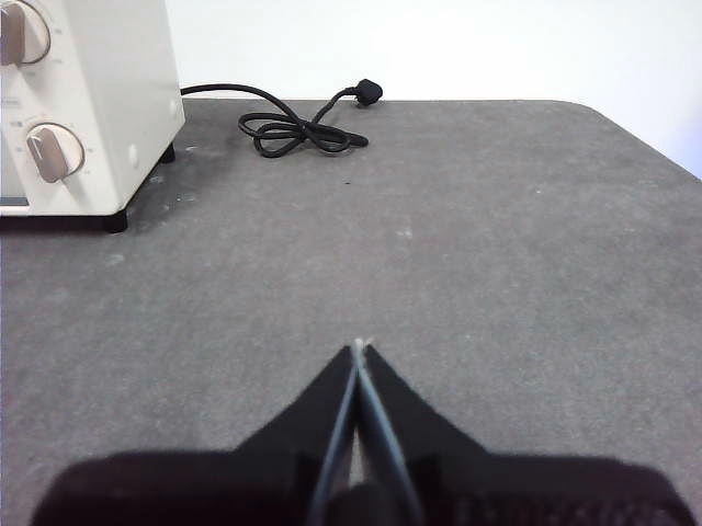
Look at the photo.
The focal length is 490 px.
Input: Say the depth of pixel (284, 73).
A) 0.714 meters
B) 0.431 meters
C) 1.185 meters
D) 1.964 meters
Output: A)
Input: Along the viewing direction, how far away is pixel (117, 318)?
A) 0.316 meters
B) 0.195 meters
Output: A)
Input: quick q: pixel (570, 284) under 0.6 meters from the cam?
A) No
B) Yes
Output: B)
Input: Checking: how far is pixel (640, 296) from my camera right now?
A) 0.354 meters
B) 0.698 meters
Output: A)
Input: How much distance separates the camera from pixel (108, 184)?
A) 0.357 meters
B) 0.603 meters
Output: A)
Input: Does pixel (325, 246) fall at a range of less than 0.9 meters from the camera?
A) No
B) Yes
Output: B)
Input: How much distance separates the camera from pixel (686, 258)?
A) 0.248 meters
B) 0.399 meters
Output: B)
